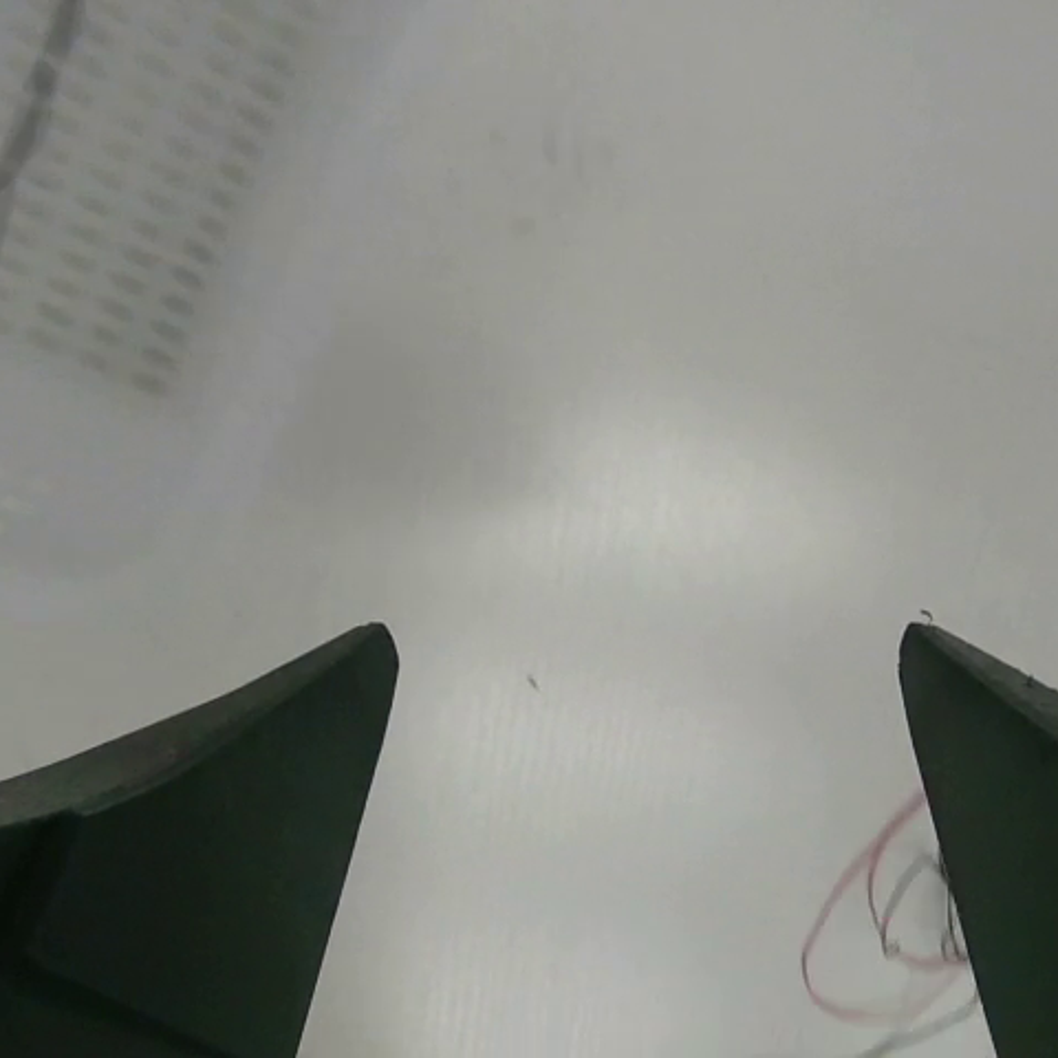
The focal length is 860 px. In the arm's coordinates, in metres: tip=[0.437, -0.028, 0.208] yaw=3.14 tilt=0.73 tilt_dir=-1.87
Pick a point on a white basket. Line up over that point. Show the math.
White basket: at (126, 364)
Spot straight below the gripper: (498, 499)
Offset right in the picture ≈ -0.123 m
Offset up in the picture ≈ 0.052 m
Picture right, in the arm's axes = (cos(yaw), sin(yaw)) = (cos(3.14), sin(3.14)) = (-1.000, 0.002)
Picture up, in the arm's axes = (-sin(yaw), cos(yaw)) = (-0.002, -1.000)
Move = offset right × picture right + offset up × picture up = -0.123 × (-1.000, 0.002) + 0.052 × (-0.002, -1.000) = (0.123, -0.052) m
Target = tip + move = (0.437, -0.028) + (0.123, -0.052) = (0.560, -0.080) m
Distance to move = √(0.123² + (-0.052)²) = 0.134 m
Lined up before the move (within 0.02 m)? 0.134 ≥ 0.02, so no
